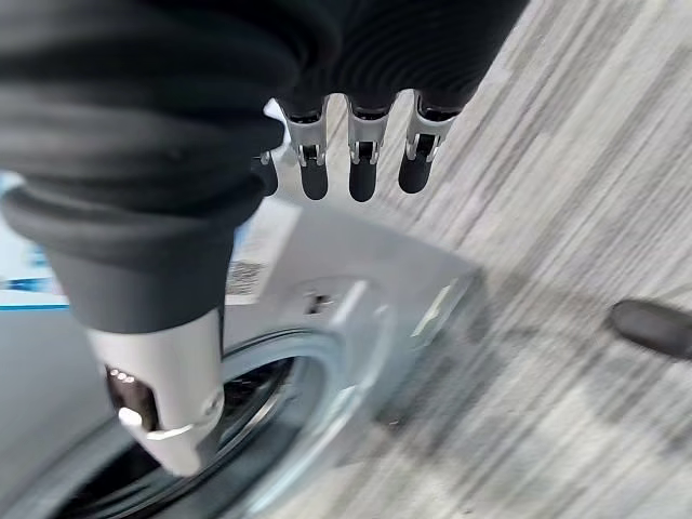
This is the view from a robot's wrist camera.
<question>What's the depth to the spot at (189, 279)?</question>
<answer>6.1 cm</answer>
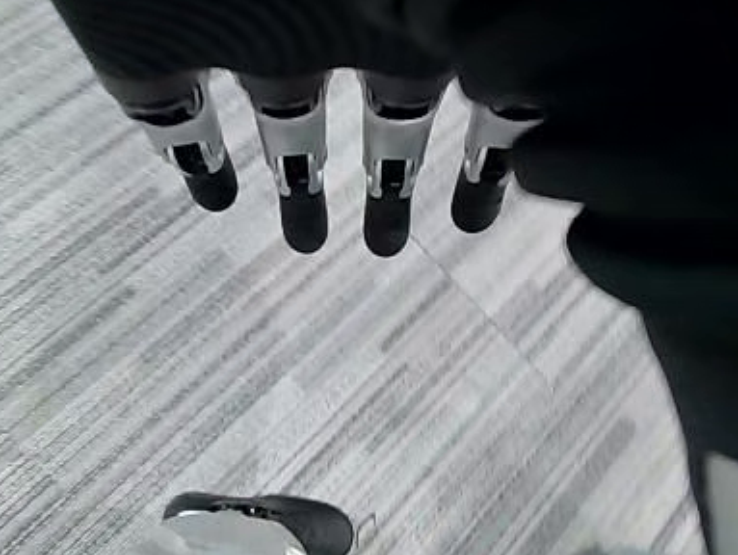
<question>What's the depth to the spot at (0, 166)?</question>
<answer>56.9 cm</answer>
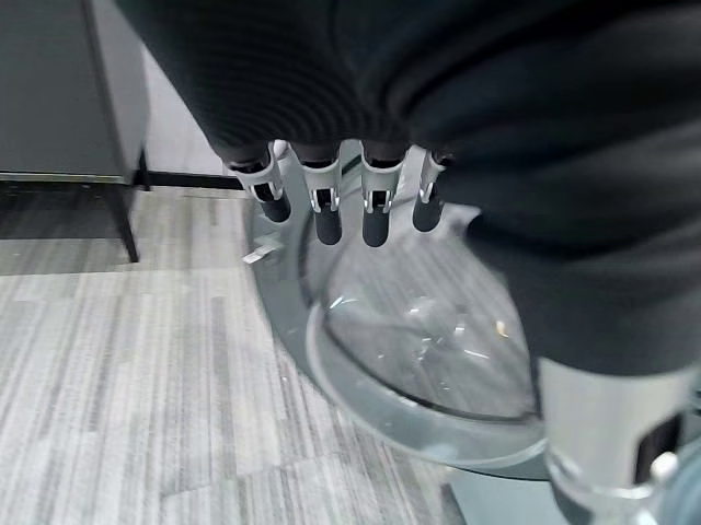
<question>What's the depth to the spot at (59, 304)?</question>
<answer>69.2 cm</answer>
